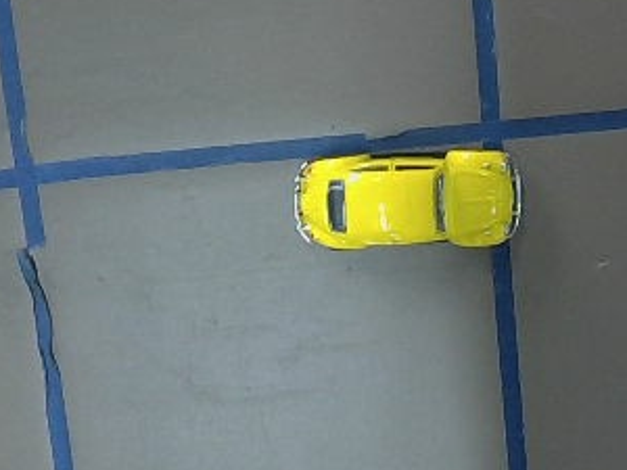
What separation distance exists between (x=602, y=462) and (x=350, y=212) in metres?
0.196

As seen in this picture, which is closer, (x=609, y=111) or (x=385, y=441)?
(x=609, y=111)

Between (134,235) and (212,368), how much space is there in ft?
0.265

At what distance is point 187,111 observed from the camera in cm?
49.5

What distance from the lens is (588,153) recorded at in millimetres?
482

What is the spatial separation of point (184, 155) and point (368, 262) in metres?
0.109

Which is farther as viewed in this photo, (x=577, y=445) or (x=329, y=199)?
(x=577, y=445)

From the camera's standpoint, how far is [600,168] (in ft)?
1.582

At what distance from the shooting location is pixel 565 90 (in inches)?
18.80

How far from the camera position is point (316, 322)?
508mm

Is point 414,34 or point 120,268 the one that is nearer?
point 414,34

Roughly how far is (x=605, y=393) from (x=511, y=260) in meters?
0.087

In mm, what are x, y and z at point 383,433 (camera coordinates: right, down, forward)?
(37, 105, 514)

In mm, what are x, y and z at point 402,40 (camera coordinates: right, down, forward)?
(45, -98, 480)

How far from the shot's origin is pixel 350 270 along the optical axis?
1.648ft

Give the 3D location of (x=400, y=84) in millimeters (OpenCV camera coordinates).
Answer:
(44, -76, 485)

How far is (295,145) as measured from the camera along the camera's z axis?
19.46 inches

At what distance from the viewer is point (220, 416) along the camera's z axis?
520mm

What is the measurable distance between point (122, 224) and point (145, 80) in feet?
0.247

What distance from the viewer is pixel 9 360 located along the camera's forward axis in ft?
1.721

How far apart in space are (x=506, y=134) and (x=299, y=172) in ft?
0.352
